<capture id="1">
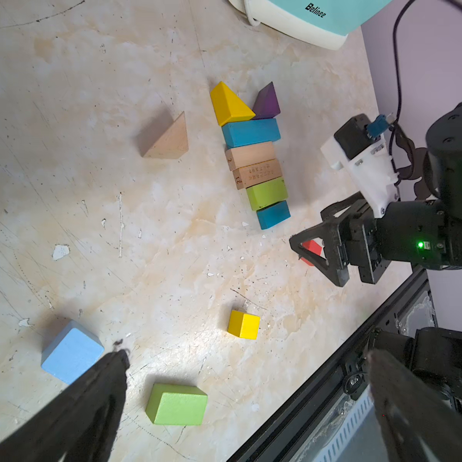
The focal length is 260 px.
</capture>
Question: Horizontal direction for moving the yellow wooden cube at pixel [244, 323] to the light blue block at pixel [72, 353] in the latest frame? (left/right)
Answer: left

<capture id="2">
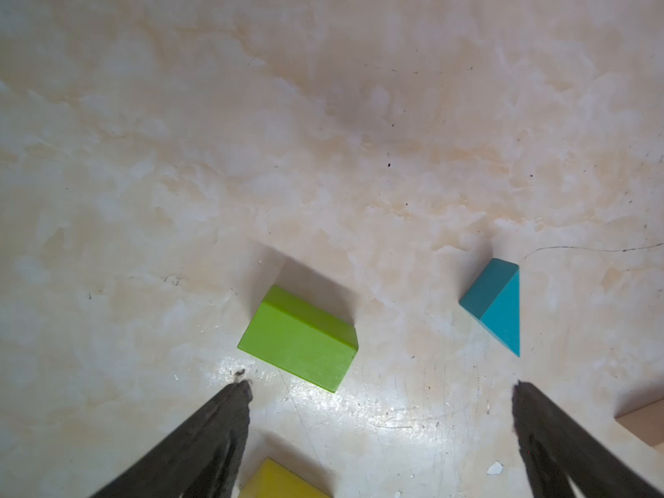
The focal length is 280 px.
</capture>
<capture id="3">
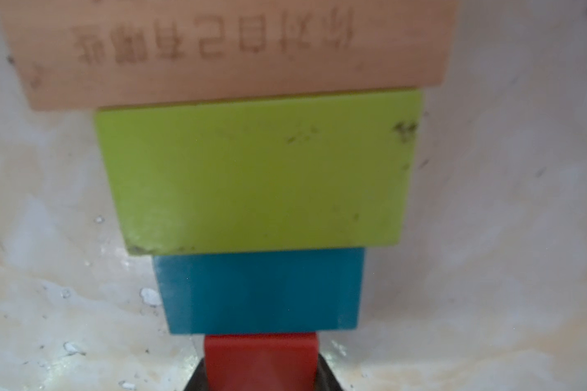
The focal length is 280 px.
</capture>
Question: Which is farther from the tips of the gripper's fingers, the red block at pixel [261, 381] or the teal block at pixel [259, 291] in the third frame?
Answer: the teal block

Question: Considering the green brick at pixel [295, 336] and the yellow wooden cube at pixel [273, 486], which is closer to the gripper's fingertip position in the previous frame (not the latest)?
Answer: the green brick

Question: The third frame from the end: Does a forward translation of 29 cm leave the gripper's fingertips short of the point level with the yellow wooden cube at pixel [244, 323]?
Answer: nope

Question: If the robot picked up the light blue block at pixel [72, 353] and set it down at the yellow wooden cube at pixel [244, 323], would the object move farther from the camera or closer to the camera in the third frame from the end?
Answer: farther

